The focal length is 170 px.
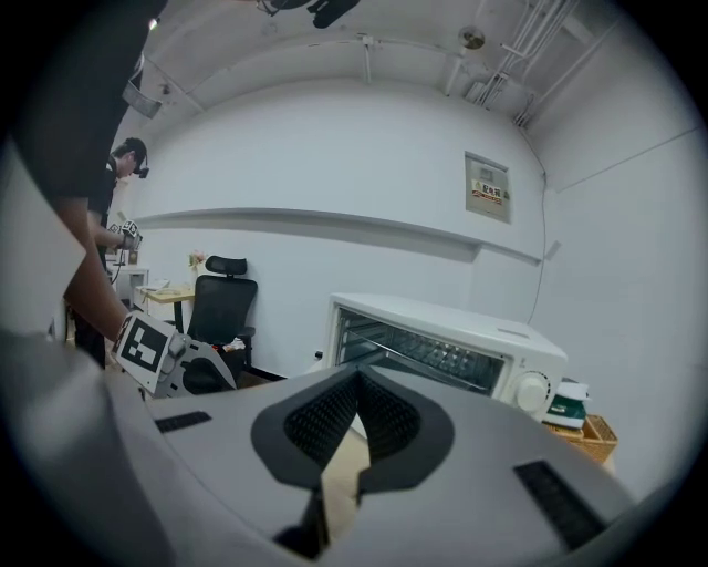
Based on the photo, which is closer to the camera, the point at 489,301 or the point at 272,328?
the point at 489,301

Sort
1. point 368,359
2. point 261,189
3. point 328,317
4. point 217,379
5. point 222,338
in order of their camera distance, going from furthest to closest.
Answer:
1. point 261,189
2. point 222,338
3. point 368,359
4. point 328,317
5. point 217,379

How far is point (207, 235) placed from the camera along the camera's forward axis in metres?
1.332

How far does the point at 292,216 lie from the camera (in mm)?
1257

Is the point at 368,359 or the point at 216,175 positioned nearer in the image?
the point at 368,359

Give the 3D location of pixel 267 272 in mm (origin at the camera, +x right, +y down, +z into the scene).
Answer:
(-754, -89, 1303)

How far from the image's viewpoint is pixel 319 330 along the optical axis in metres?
1.293

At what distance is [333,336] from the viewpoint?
37.7cm

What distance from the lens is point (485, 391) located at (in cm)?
19.0

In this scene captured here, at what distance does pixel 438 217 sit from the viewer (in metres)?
1.050

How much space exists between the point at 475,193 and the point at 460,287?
2.463 feet

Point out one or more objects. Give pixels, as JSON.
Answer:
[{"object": "oven", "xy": [443, 344]}]

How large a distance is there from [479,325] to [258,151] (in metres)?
1.865

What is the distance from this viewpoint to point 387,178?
3.487 feet

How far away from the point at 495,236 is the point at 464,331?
1.284m

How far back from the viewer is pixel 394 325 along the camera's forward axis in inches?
10.86

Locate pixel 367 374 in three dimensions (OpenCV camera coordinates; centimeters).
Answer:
(0.7, 5.7, 9.6)

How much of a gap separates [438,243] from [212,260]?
183.8 centimetres
